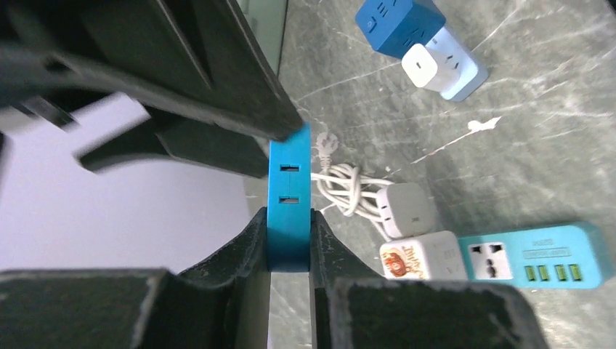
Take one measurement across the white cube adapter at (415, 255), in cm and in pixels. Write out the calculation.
Actual size ≈ 7.7 cm
Endpoints: (380, 255), (460, 255)
Size in the image = 460 - 380 = 80 px
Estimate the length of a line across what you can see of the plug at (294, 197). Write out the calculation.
Actual size ≈ 1.6 cm
Endpoints: (268, 197), (310, 197)
Size in the image = 310 - 268 = 42 px
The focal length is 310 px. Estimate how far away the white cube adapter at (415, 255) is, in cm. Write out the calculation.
Distance from the camera = focal length · actual size / size in the image = 310 · 7.7 / 80 = 29.8 cm
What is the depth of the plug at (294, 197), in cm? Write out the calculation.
Distance from the camera = focal length · actual size / size in the image = 310 · 1.6 / 42 = 11.8 cm
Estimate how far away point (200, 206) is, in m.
0.736
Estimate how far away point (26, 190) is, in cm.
57.1
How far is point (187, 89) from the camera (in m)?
0.113
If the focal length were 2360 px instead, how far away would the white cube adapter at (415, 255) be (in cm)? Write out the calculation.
Distance from the camera = focal length · actual size / size in the image = 2360 · 7.7 / 80 = 227.2 cm
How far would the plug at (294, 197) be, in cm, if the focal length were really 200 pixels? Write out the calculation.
Distance from the camera = focal length · actual size / size in the image = 200 · 1.6 / 42 = 7.6 cm
